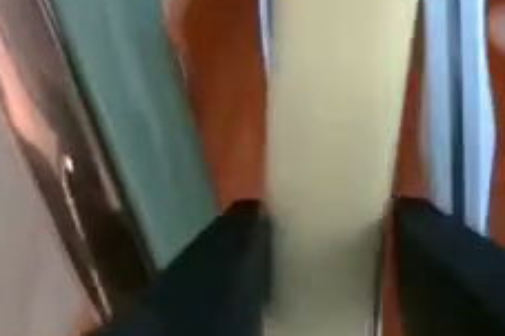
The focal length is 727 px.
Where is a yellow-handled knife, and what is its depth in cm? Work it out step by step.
Location: (341, 52)
Edges: (266, 156), (394, 173)
Size in the image = √((394 - 266)² + (173 - 156)²) = 129 px
Real size ≈ 1.7 cm
Distance from the camera = focal length · real size / size in the image = 727 · 1.7 / 129 = 9.6 cm
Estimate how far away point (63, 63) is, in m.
0.123
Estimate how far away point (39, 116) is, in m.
0.120
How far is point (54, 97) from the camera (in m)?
0.121
